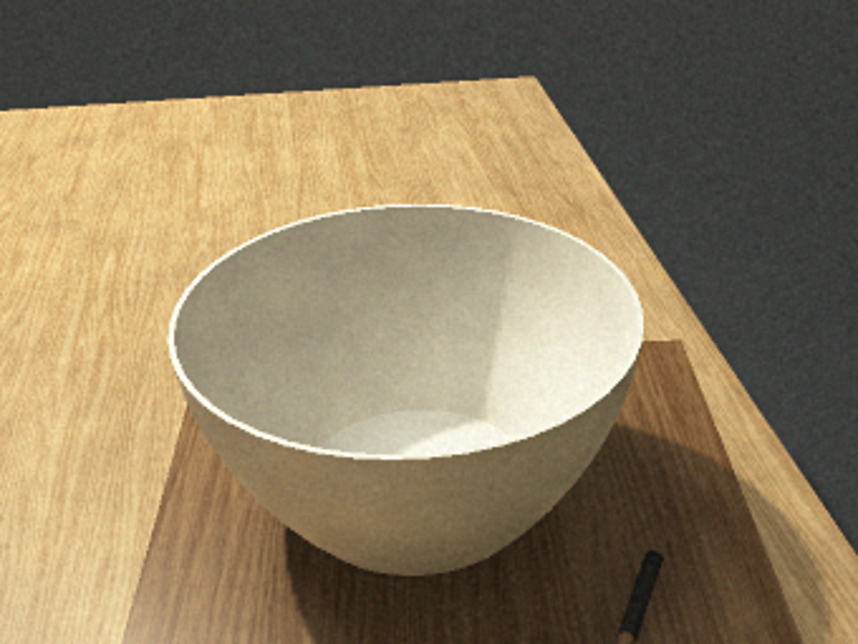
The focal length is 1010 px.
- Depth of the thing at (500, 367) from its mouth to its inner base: 13 centimeters
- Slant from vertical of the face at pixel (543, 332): 22 degrees
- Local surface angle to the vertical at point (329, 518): 19 degrees
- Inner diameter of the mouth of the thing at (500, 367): 25 centimeters
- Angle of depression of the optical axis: 32 degrees
